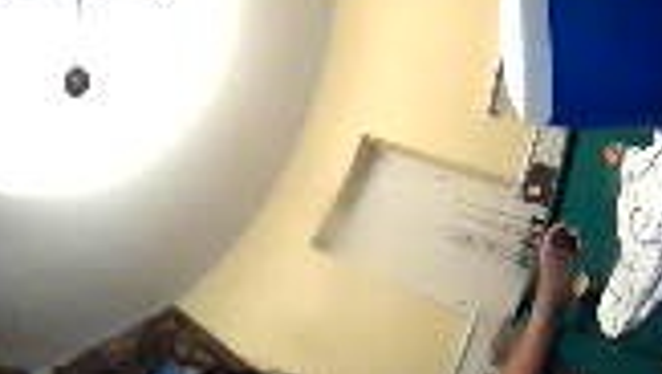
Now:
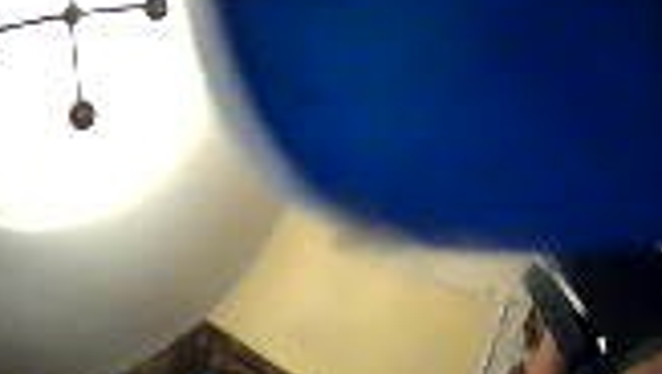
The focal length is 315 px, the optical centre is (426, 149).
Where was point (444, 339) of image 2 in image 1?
[412, 346]
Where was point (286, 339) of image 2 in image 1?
[253, 331]
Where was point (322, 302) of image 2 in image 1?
[293, 298]
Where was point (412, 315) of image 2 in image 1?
[382, 319]
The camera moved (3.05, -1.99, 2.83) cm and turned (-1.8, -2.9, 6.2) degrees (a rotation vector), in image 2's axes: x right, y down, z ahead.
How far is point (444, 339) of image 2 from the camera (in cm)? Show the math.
Match in image 1: (412, 346)
Lens distortion: too large to triangulate
Depth by eye ≈ 245.1 cm
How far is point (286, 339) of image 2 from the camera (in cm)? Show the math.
Match in image 1: (253, 331)
Lens distortion: too large to triangulate
Depth by eye ≈ 263.5 cm
